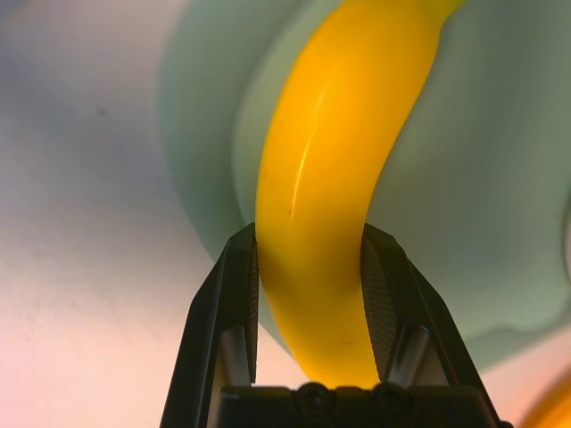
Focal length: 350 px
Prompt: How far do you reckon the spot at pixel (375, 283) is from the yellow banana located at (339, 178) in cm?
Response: 3.3

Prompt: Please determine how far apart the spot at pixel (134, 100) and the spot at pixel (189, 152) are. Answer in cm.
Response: 2.6

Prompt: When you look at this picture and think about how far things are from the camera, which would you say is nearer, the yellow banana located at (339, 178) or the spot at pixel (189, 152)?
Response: yellow banana located at (339, 178)

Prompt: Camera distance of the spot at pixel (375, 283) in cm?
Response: 10.4

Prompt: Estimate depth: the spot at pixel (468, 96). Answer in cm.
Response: 13.4

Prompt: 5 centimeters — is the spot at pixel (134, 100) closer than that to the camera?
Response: no

